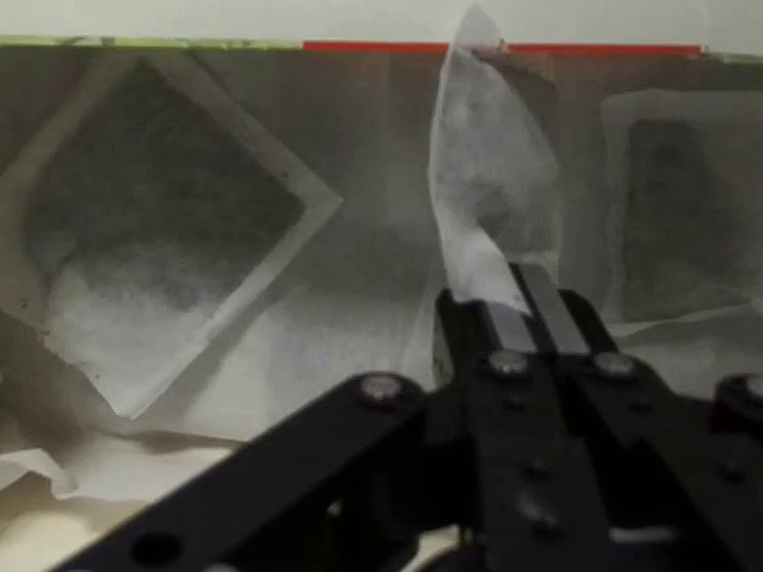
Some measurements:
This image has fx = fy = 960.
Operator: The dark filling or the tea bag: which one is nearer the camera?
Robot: The tea bag sits closer.
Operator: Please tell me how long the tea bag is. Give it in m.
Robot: Approximately 0.050 meters.
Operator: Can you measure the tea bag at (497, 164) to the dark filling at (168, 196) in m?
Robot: Close to 0.084 meters.
